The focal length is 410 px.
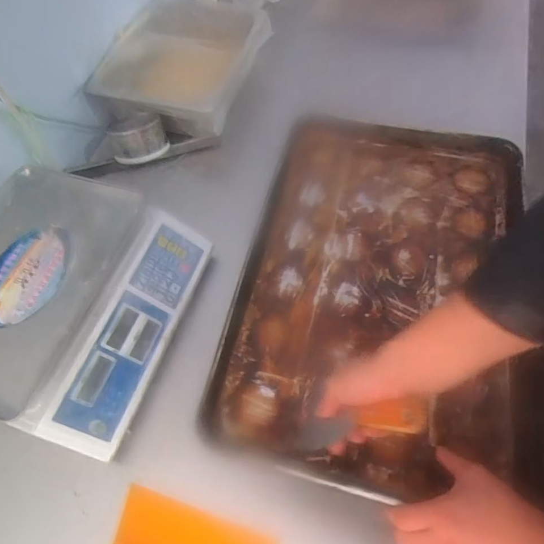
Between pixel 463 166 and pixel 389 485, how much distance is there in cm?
56.7

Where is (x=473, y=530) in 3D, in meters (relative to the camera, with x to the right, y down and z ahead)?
(0.205, 0.263, 0.431)

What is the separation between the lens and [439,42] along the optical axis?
122.1 centimetres

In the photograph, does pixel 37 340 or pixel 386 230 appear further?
pixel 386 230

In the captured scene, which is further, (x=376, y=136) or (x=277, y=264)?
(x=376, y=136)

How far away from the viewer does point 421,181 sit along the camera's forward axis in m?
0.739

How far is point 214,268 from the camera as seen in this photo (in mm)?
702

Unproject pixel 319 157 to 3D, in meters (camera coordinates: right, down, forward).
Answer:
(0.089, -0.212, 0.751)

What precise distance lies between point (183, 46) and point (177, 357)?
0.641 m

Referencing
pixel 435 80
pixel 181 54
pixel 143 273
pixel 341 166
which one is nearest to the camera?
pixel 143 273

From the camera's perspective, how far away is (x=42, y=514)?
0.512 metres

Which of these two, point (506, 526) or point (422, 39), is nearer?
point (506, 526)

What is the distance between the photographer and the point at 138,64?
0.819 m

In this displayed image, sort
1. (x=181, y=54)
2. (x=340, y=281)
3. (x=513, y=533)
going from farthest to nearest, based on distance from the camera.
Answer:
(x=181, y=54), (x=340, y=281), (x=513, y=533)

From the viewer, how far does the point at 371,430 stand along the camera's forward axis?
0.452 meters

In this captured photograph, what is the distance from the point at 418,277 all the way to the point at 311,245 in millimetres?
177

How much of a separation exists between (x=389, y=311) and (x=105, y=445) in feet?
1.408

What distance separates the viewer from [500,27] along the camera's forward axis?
1202 millimetres

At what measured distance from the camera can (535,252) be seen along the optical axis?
352 millimetres

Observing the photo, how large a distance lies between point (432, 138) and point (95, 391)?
0.697 meters

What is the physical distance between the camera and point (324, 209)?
713 millimetres

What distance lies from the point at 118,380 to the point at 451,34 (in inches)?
51.48

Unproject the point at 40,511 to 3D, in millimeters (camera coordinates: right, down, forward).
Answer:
(-287, 296, 512)
